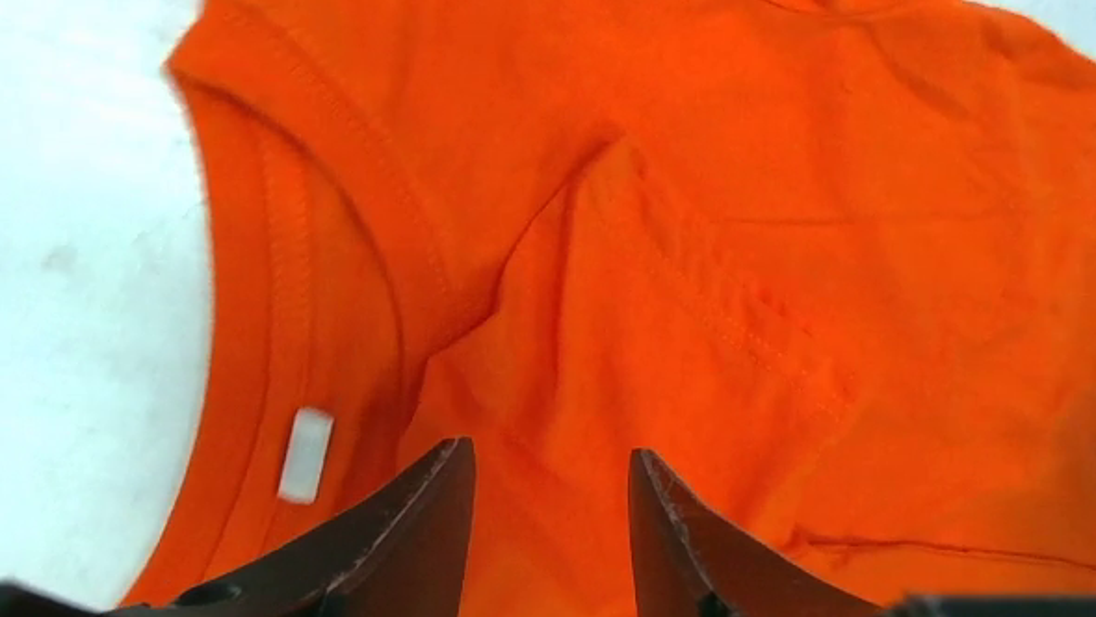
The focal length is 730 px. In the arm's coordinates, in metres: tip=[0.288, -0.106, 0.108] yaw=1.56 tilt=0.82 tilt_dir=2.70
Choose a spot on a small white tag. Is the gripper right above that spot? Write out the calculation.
Small white tag: pixel (313, 426)
Where the gripper would land: (452, 397)
Error right in the picture ≈ -0.040 m
Error up in the picture ≈ -0.006 m
Picture right, in the arm's axes = (cos(yaw), sin(yaw)) = (cos(1.56), sin(1.56)) = (0.011, 1.000)
Picture up, in the arm's axes = (-sin(yaw), cos(yaw)) = (-1.000, 0.011)
Move = error right · picture right + error up · picture up = -0.040 · (0.011, 1.000) + (-0.006) · (-1.000, 0.011) = (0.006, -0.040) m
Goal = tip + move = (0.288, -0.106) + (0.006, -0.040) = (0.294, -0.146) m
Distance to move = √(0.006² + (-0.040)²) = 0.040 m
Lined up (within 0.02 m)? 0.040 ≥ 0.02, so no
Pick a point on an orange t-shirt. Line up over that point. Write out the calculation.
Orange t-shirt: pixel (730, 199)
Where the gripper would land: (452, 397)
Error right in the picture ≈ 0.102 m
Error up in the picture ≈ 0.062 m
Picture right, in the arm's axes = (cos(yaw), sin(yaw)) = (cos(1.56), sin(1.56)) = (0.011, 1.000)
Picture up, in the arm's axes = (-sin(yaw), cos(yaw)) = (-1.000, 0.011)
Move = error right · picture right + error up · picture up = 0.102 · (0.011, 1.000) + 0.062 · (-1.000, 0.011) = (-0.061, 0.103) m
Goal = tip + move = (0.288, -0.106) + (-0.061, 0.103) = (0.227, -0.003) m
Distance to move = √((-0.061)² + 0.103²) = 0.120 m
Lined up already (within 0.02 m)? 0.120 ≥ 0.02, so no
